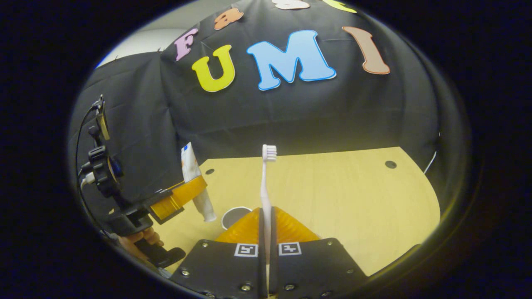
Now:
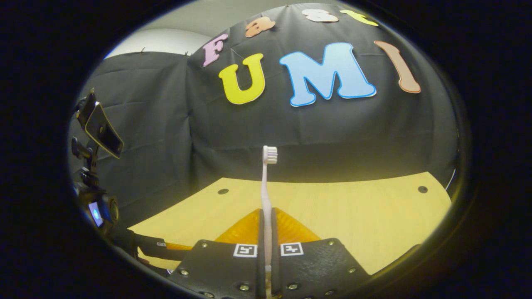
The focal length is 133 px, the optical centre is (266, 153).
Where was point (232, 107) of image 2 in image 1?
[207, 95]
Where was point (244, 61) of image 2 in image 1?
[214, 53]
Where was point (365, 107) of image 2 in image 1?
[326, 88]
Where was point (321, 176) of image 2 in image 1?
[292, 149]
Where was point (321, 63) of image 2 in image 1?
[284, 50]
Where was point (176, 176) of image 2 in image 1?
[167, 165]
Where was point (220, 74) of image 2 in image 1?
[193, 67]
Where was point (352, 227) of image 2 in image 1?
[313, 190]
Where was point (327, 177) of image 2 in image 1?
[296, 149]
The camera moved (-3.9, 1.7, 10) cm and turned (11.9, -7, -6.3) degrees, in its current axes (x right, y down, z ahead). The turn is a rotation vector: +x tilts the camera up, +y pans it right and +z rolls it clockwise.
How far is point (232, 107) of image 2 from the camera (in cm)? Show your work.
In image 1: (207, 95)
Lens distortion: too large to triangulate
Depth by eye ~ 74.0 cm
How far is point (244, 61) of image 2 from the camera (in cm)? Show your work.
In image 1: (214, 53)
Lens distortion: too large to triangulate
Depth by eye ~ 61.5 cm
